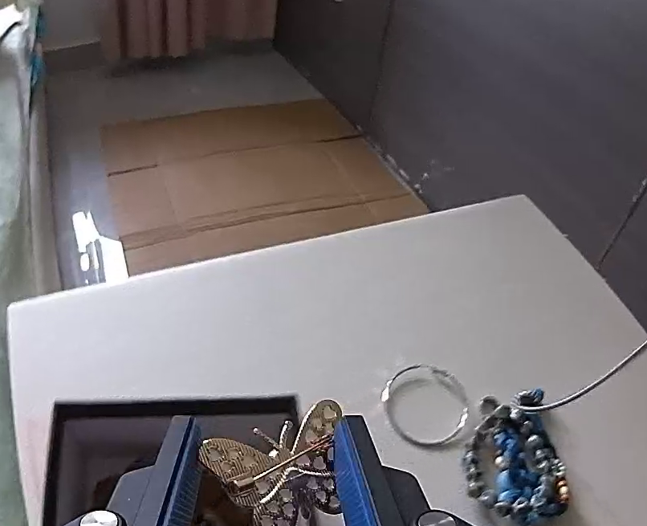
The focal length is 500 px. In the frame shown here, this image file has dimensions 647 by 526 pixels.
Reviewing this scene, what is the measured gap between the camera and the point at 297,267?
13.17 inches

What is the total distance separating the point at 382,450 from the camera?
9.86 inches

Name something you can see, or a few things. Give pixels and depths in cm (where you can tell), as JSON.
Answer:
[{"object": "dark wardrobe wall", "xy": [582, 25], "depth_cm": 65.2}, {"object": "silver hoop", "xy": [425, 406]}, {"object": "open black jewelry box", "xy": [172, 406]}, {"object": "white table", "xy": [261, 322], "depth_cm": 29.8}]

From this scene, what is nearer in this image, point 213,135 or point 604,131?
point 604,131

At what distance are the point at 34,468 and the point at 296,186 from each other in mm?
976

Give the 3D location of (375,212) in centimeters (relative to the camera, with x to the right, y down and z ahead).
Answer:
(11.7, -11.4, 110.6)

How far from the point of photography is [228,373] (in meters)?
0.268

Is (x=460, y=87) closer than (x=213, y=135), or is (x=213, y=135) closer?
(x=460, y=87)

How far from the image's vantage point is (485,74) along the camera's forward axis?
885mm

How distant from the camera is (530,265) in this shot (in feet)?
1.225

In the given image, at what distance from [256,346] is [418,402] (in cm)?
10.0

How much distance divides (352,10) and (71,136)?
32.86 inches

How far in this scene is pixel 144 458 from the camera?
0.686ft

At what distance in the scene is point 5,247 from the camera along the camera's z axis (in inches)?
13.22

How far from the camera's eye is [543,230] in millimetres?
407

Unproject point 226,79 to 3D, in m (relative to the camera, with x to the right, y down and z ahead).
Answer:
(-0.299, -0.600, 1.505)

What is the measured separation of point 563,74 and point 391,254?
1.952ft

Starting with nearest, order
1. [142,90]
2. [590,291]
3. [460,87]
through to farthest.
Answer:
[590,291], [460,87], [142,90]
